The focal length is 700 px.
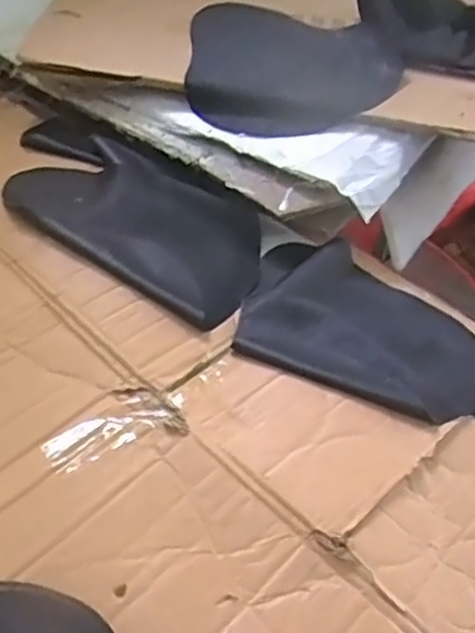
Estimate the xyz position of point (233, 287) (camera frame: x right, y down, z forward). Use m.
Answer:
(-0.005, -0.035, 0.846)

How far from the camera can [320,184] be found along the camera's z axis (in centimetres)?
89.6

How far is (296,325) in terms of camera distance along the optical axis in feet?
2.650

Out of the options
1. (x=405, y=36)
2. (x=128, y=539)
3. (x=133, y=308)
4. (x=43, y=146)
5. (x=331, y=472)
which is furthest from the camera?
(x=405, y=36)

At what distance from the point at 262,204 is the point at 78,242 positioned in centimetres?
24.0

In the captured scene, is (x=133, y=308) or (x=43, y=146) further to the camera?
(x=43, y=146)

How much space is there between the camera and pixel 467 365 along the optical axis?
2.701ft

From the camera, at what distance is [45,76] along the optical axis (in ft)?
3.298

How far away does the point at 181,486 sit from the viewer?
65.0 centimetres

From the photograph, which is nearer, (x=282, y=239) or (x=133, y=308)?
(x=133, y=308)

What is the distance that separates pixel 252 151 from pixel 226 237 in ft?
0.443

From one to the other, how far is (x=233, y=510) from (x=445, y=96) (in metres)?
0.678

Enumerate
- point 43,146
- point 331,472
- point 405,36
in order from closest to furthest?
point 331,472 → point 43,146 → point 405,36

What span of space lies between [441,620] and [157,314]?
1.357ft

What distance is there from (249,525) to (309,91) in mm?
654

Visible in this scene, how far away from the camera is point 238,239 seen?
89.6cm

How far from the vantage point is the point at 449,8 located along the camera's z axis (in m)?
1.060

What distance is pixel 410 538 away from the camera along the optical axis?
0.652 metres

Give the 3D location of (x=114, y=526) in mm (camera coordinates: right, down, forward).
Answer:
(-110, 189, 618)

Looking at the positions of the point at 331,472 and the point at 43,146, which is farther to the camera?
the point at 43,146

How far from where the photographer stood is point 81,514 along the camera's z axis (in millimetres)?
617

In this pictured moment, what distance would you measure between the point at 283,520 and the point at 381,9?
801 mm

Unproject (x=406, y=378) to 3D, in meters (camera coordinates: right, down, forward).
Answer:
(0.184, 0.067, 0.768)
